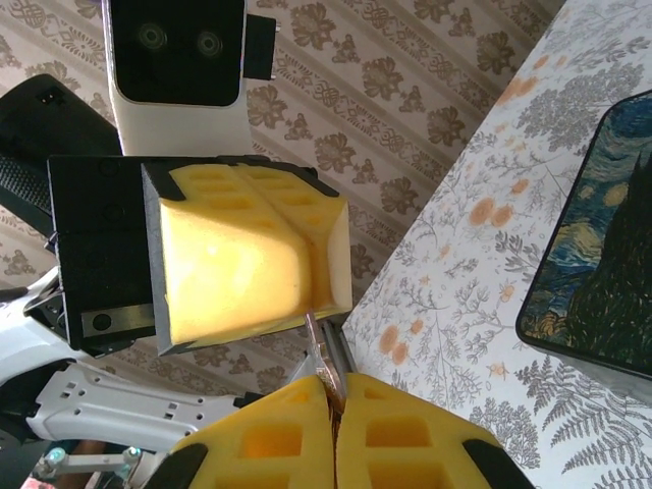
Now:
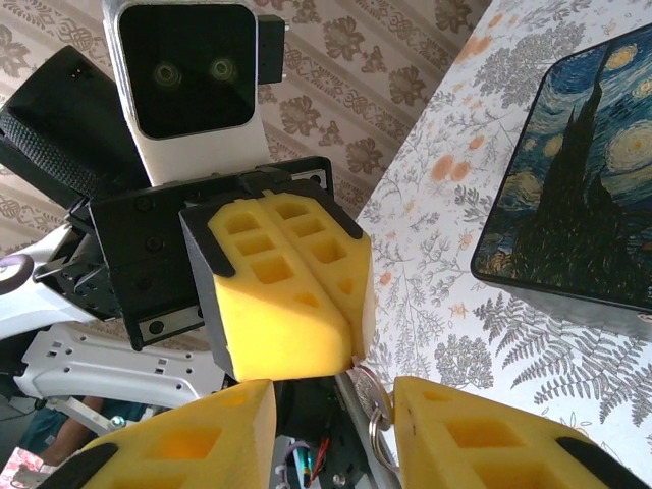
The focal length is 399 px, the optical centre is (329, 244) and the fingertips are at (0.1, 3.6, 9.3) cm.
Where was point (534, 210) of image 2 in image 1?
[593, 267]
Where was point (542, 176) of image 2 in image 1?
[603, 229]
